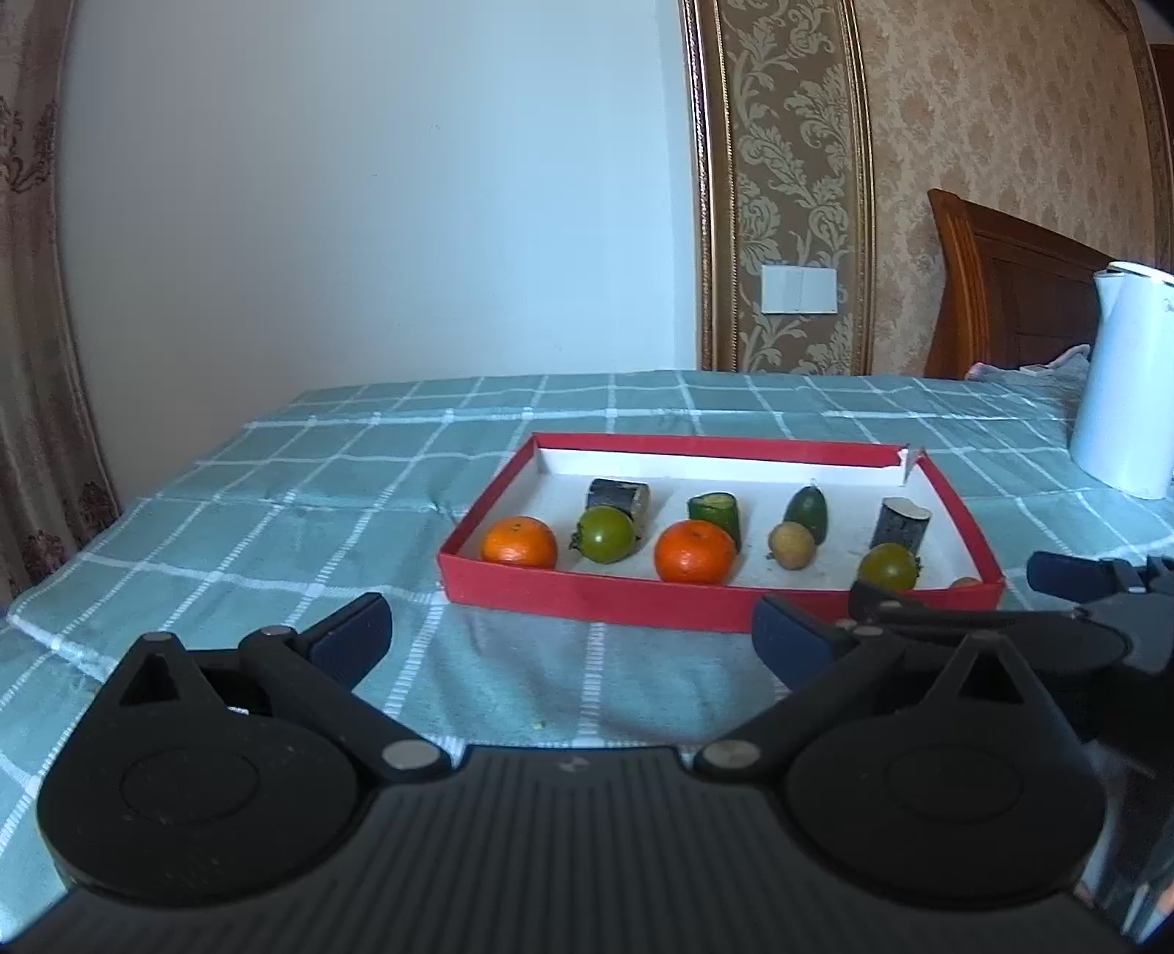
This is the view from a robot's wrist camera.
the green tomato-like fruit at (x=605, y=534) breadth (inches) ... 1.4
the orange at (x=695, y=551)/the shallow red box farther from lens ... shallow red box
